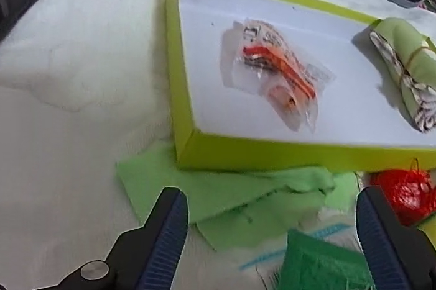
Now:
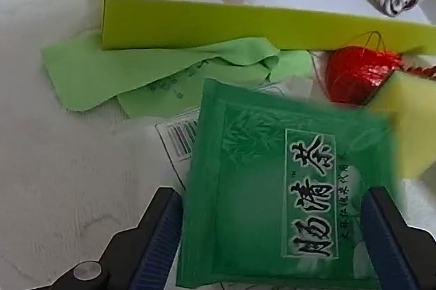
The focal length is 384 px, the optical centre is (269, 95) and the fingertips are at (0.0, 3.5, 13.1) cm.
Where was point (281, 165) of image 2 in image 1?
out of view
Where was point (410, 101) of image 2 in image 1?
out of view
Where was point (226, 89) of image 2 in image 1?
[304, 239]
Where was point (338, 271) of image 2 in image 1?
out of view
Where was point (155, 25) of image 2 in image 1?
[234, 156]
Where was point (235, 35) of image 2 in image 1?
[299, 163]
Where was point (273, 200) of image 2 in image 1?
out of view
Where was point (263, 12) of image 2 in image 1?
[327, 148]
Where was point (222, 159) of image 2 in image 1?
out of view
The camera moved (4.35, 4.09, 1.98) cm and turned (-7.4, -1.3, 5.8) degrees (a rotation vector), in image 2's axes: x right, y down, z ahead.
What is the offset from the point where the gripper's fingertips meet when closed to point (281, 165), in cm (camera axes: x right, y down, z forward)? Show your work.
In image 1: out of view, so can't triangulate
Estimated depth ≈ 12.5 cm
Right of the camera = (x − centre x) × depth / focal length = (281 − 269) × 12.5 / 384 = 0.4 cm
Down from the camera = (y − centre y) × depth / focal length = (165 − 95) × 12.5 / 384 = 2.3 cm
Offset = (right, down, depth) − fingertips = (0.4, 2.3, 12.5) − (0.0, 3.5, 13.1) = (0.4, -1.2, -0.6) cm
Between the fingers? maybe
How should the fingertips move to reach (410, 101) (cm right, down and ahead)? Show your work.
In image 1: out of view, so can't triangulate
Estimated depth ≈ 16.0 cm
Right of the camera ≈ 6.1 cm
Down from the camera ≈ 0.2 cm
Offset = (right, down, depth) − fingertips = (6.1, 0.2, 16.0) − (0.0, 3.5, 13.1) = (6.1, -3.3, 2.9) cm
Between the fingers? no
